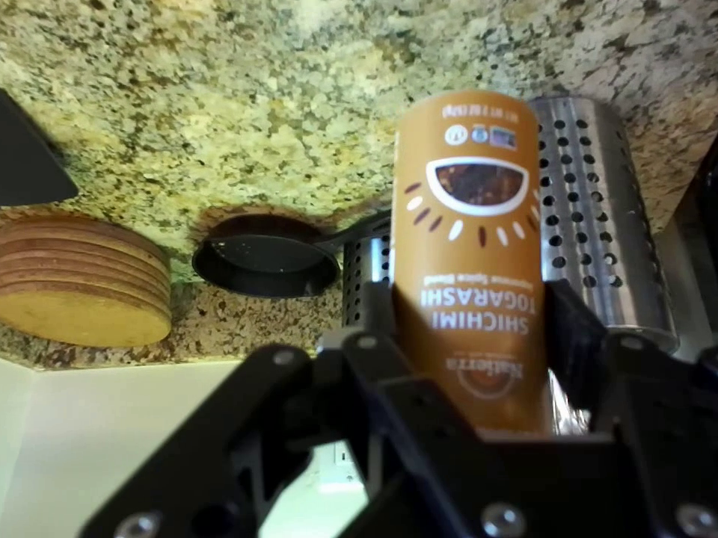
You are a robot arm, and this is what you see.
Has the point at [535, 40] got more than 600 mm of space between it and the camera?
No

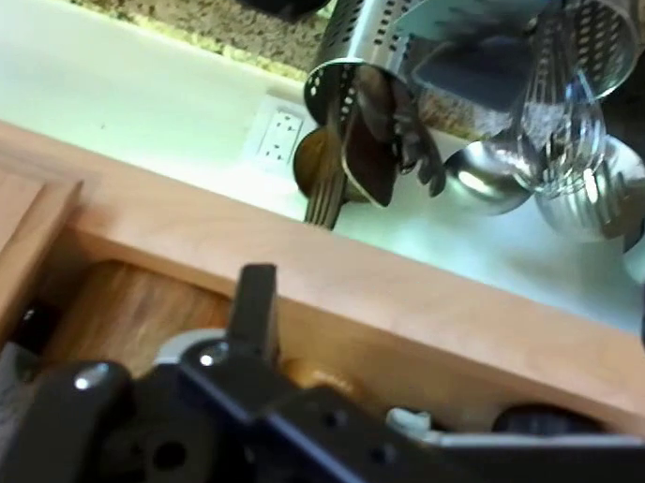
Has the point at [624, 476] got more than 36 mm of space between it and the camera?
Yes

